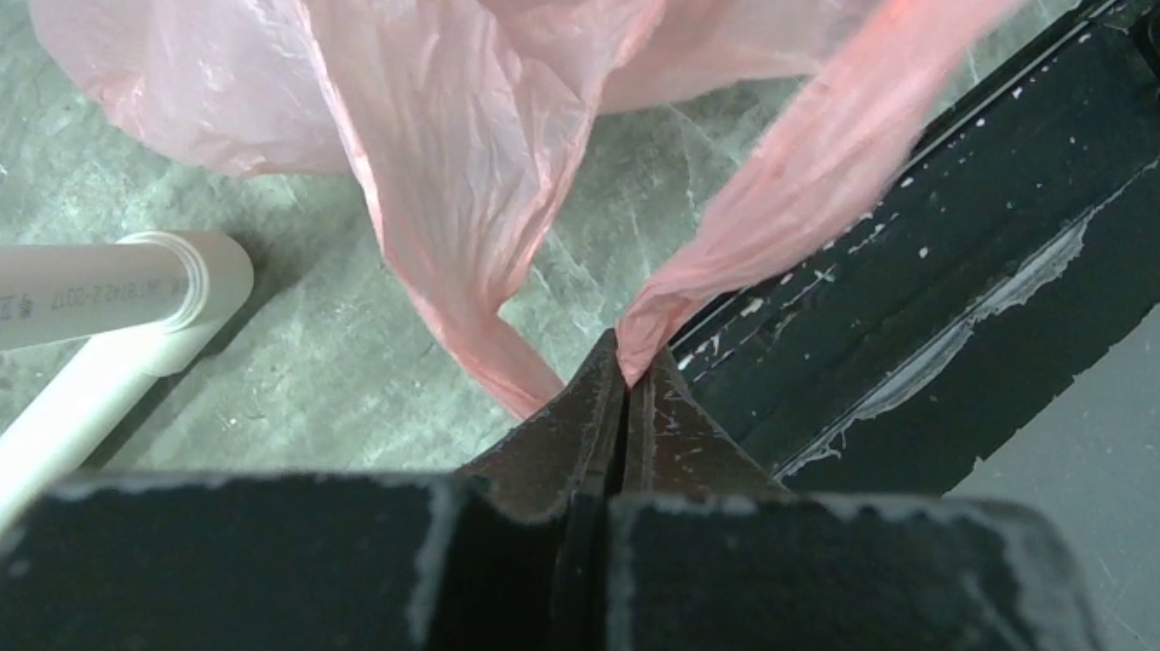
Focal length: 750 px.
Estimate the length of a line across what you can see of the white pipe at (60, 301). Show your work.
Physical size ≈ 2.3 cm
Edges: (56, 247), (64, 338)
Size in pixels = √((64 - 56)² + (338 - 247)²) = 91 px
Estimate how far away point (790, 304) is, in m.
0.307
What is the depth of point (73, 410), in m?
0.250
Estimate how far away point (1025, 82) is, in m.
0.314
